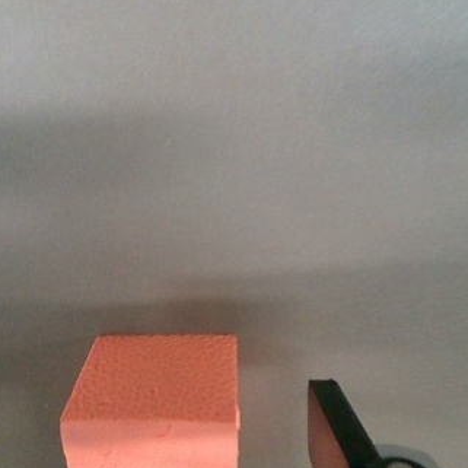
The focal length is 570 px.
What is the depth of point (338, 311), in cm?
23.5
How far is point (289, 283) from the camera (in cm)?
23.5
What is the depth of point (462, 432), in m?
0.242
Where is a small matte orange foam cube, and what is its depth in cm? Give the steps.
Position in the image: (149, 423)
Opposite edges: (61, 433), (236, 433)
Span in pixels = 236 - 61 = 175 px
Actual span ≈ 5.4 cm
Distance from the camera = focal length * actual span / span in pixels = 570 * 5.4 / 175 = 17.6 cm
